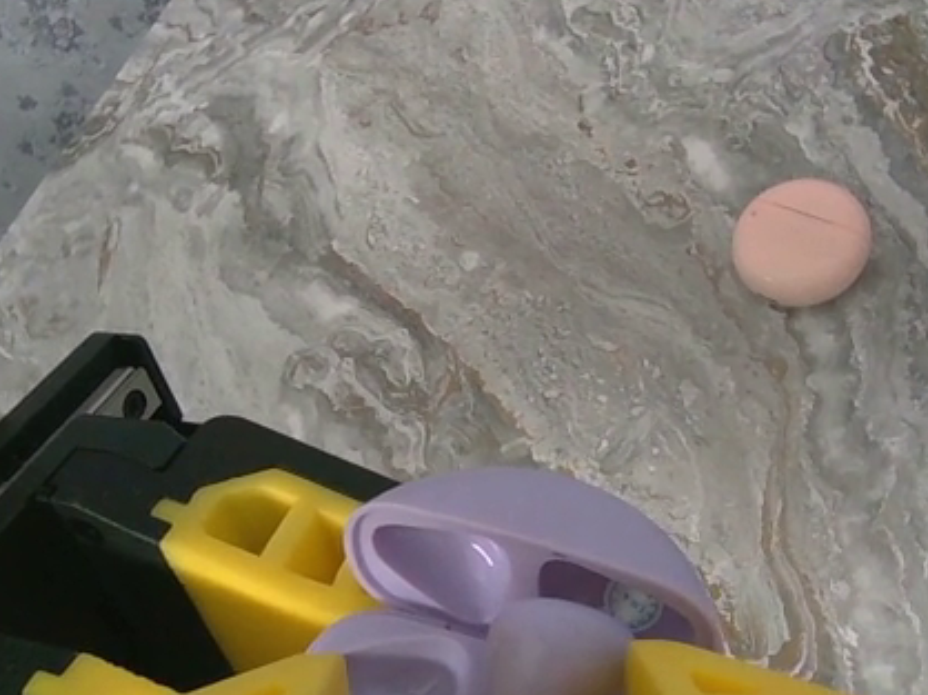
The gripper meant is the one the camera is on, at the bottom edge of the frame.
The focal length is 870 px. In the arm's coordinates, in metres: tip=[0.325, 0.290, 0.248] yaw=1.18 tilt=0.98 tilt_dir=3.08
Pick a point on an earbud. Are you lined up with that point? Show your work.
Earbud: pixel (553, 651)
Going straight down, the gripper lands at: (498, 689)
Gap right in the picture ≈ 0.007 m
Gap up in the picture ≈ 0.003 m
Picture right, in the arm's axes = (cos(yaw), sin(yaw)) = (cos(1.18), sin(1.18)) = (0.381, 0.925)
Picture up, in the arm's axes = (-sin(yaw), cos(yaw)) = (-0.925, 0.381)
Move = gap right × picture right + gap up × picture up = 0.007 × (0.381, 0.925) + 0.003 × (-0.925, 0.381) = (0.000, 0.008) m
Goal = tip + move = (0.325, 0.290) + (0.000, 0.008) = (0.325, 0.298) m
Length of the move = √(0.000² + 0.008²) = 0.008 m
Lined up (within 0.02 m)? 0.008 < 0.02, so yes
